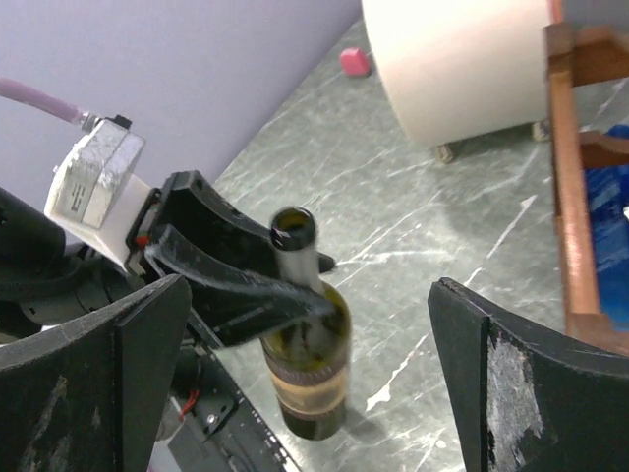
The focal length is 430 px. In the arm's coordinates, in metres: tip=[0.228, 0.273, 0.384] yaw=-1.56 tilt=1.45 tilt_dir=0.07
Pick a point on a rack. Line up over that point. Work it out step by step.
Rack: at (594, 54)
Going straight down, the gripper lands at: (476, 430)
Offset right in the picture ≈ 0.150 m
Offset up in the picture ≈ 0.185 m
Picture right, in the arm's axes = (cos(yaw), sin(yaw)) = (cos(-1.56), sin(-1.56)) = (0.011, -1.000)
Picture up, in the arm's axes = (-sin(yaw), cos(yaw)) = (1.000, 0.011)
Move = offset right * picture right + offset up * picture up = 0.150 * (0.011, -1.000) + 0.185 * (1.000, 0.011) = (0.187, -0.148) m
New position = tip + move = (0.228, 0.273) + (0.187, -0.148) = (0.415, 0.125) m
Distance to move = sqrt(0.187^2 + (-0.148)^2) = 0.238 m
Already lined up (within 0.02 m)? 0.238 >= 0.02, so no
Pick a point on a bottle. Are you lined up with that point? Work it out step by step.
Bottle: at (307, 348)
Going straight down, the gripper lands at: (476, 430)
Offset right in the picture ≈ -0.080 m
Offset up in the picture ≈ 0.032 m
Picture right, in the arm's axes = (cos(yaw), sin(yaw)) = (cos(-1.56), sin(-1.56)) = (0.011, -1.000)
Picture up, in the arm's axes = (-sin(yaw), cos(yaw)) = (1.000, 0.011)
Move = offset right * picture right + offset up * picture up = -0.080 * (0.011, -1.000) + 0.032 * (1.000, 0.011) = (0.031, 0.080) m
New position = tip + move = (0.228, 0.273) + (0.031, 0.080) = (0.259, 0.353) m
Distance to move = sqrt(0.031^2 + 0.080^2) = 0.086 m
Lined up (within 0.02 m)? 0.086 >= 0.02, so no
